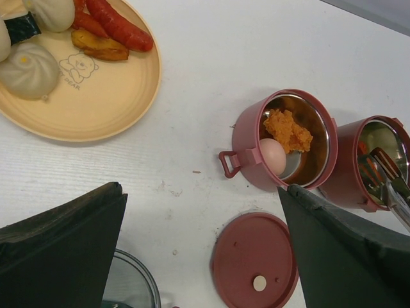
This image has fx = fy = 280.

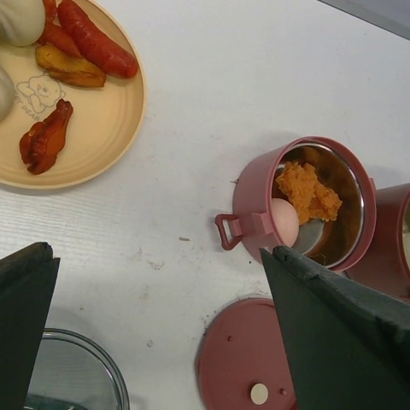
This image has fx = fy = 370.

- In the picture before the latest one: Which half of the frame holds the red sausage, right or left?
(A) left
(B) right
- A
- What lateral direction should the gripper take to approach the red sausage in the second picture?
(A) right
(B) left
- B
